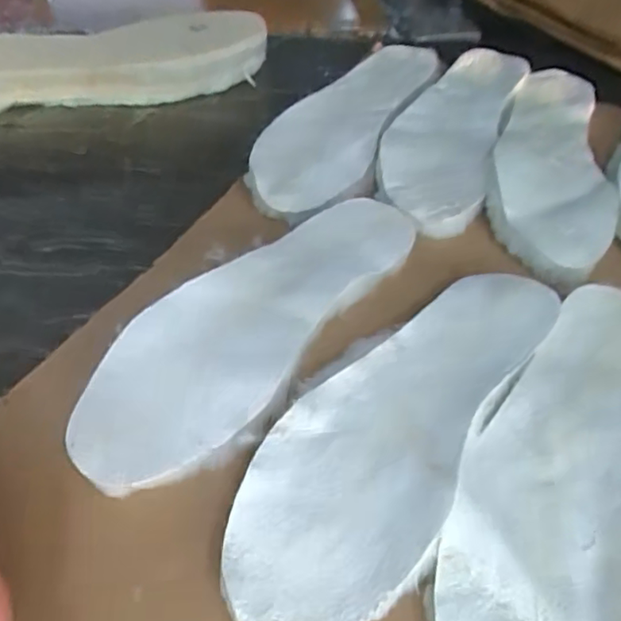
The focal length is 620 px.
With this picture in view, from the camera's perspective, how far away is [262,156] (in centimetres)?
47.0

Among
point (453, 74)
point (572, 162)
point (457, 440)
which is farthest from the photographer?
point (453, 74)

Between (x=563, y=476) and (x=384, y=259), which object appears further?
(x=384, y=259)

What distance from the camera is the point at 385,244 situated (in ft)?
1.29

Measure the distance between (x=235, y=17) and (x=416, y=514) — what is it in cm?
48.8

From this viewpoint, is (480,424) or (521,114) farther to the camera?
(521,114)

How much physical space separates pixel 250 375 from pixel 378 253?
118 mm

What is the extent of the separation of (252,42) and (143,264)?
0.27 metres

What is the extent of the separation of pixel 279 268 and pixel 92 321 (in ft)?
0.38

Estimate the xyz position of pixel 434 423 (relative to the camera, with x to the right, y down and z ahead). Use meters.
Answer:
(0.061, 0.055, 0.303)

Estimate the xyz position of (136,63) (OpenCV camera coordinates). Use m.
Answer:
(-0.145, -0.205, 0.516)

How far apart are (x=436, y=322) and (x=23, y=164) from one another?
0.34 m

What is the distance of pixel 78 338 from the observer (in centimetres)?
36.0

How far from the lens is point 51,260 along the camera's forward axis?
1.354 ft

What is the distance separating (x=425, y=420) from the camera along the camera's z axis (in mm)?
306

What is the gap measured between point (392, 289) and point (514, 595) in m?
0.20

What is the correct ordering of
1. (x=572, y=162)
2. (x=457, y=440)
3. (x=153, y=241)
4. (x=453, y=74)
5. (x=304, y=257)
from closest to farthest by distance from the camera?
1. (x=457, y=440)
2. (x=304, y=257)
3. (x=153, y=241)
4. (x=572, y=162)
5. (x=453, y=74)

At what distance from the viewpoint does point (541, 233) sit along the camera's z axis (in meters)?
0.41

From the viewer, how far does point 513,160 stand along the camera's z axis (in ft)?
1.52

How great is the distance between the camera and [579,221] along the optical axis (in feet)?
1.40

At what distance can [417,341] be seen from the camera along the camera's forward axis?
34.4 cm

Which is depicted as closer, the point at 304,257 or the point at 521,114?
the point at 304,257

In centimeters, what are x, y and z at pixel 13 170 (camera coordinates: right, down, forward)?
(-22.8, -10.8, 47.6)
